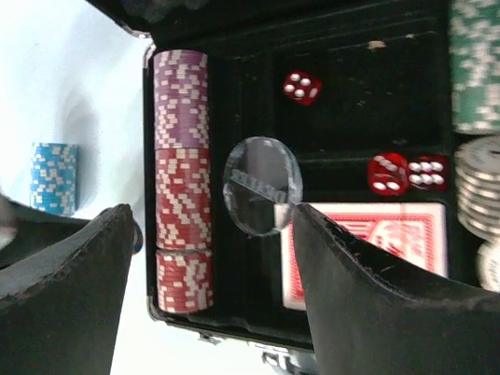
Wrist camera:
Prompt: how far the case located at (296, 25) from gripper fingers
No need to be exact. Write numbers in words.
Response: one hundred forty-two millimetres

